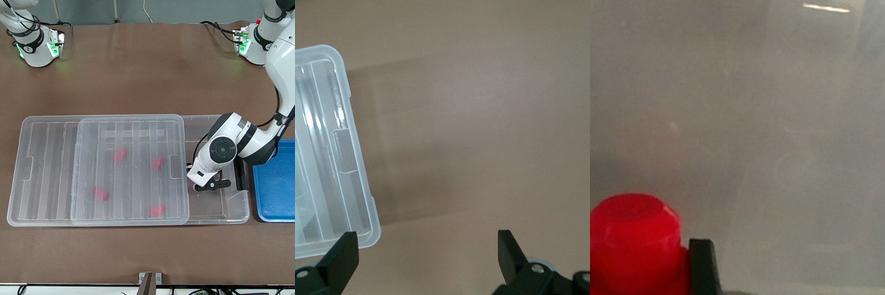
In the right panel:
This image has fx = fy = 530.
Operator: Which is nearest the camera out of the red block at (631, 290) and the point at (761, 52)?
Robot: the red block at (631, 290)
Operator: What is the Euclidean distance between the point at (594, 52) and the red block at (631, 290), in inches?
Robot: 2.8 inches
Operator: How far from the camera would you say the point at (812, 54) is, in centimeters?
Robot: 16.4 centimeters
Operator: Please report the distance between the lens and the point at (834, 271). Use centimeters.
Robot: 19.5 centimeters
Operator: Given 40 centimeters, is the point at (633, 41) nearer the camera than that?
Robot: yes
